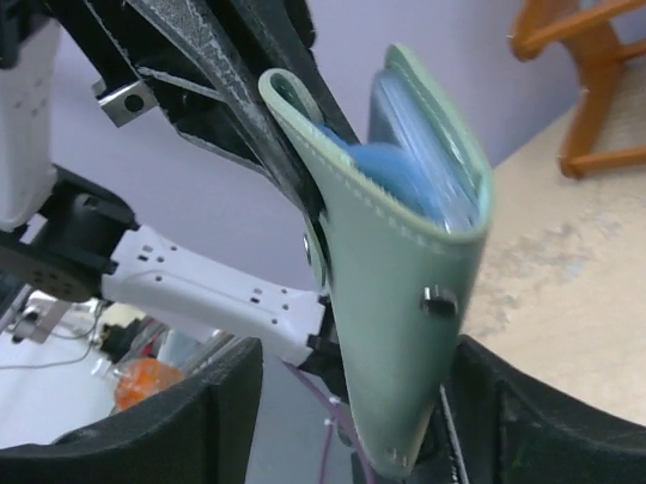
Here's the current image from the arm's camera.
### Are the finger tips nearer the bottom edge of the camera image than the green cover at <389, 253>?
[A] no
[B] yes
B

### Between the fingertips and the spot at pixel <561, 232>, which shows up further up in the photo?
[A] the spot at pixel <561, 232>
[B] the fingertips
A

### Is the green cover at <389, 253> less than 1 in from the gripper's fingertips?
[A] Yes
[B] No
B

